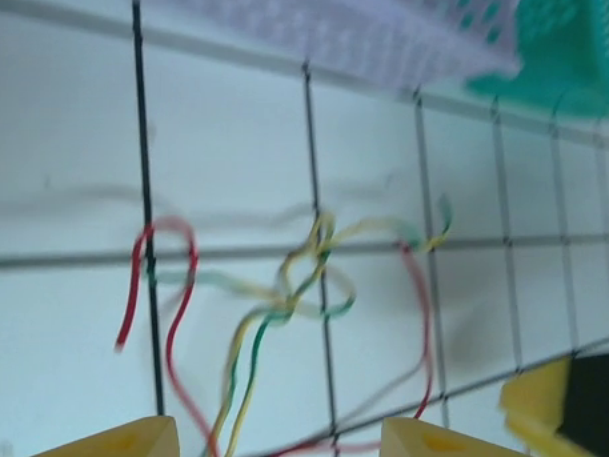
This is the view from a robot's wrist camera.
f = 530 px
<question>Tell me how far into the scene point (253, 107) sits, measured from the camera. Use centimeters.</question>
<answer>27.2 centimeters</answer>
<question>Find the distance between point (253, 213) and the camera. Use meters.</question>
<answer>0.264 meters</answer>
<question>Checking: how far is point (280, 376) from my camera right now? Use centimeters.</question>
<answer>26.3 centimeters</answer>
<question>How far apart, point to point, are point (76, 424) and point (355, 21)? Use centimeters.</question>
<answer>20.8 centimeters</answer>
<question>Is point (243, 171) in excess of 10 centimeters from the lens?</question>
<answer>yes</answer>
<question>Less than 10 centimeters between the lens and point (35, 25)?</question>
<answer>no</answer>
